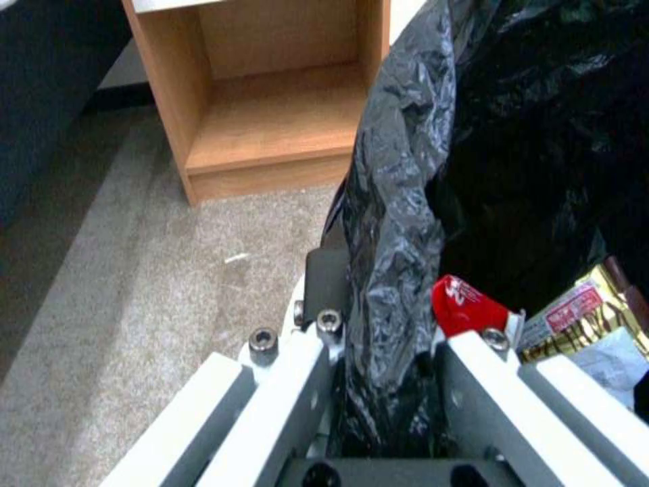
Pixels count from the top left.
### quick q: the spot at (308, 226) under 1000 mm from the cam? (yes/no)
Yes.

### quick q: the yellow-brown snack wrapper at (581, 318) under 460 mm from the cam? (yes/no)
Yes.

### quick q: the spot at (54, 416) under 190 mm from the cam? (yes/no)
No.

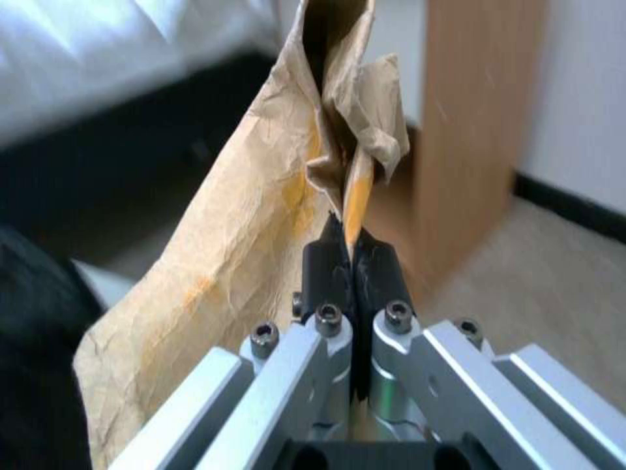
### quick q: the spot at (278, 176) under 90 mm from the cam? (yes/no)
No.

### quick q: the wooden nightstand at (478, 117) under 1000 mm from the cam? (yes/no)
Yes.

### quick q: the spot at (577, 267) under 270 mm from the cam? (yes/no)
No.

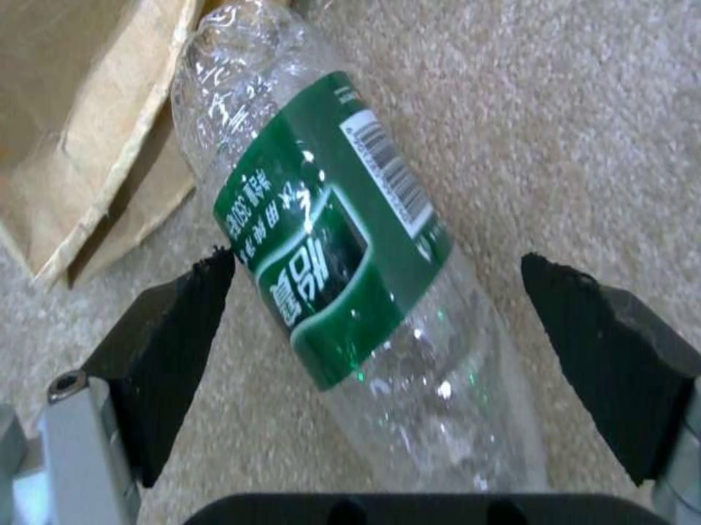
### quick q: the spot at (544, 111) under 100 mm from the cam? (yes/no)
No.

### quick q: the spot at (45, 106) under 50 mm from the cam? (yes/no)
No.

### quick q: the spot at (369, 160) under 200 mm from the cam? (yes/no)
Yes.

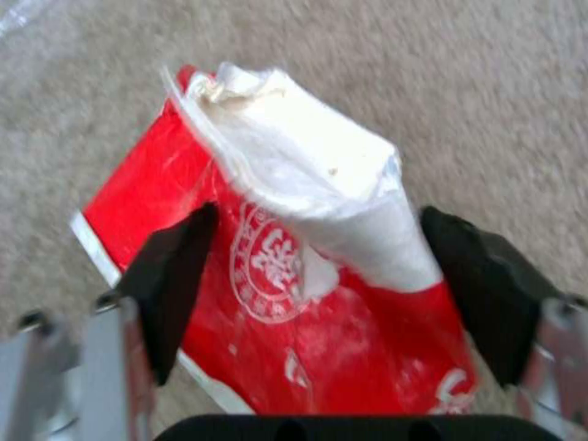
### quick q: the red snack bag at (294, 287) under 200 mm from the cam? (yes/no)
Yes.

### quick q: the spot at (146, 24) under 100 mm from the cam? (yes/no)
No.

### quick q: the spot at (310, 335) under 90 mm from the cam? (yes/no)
No.

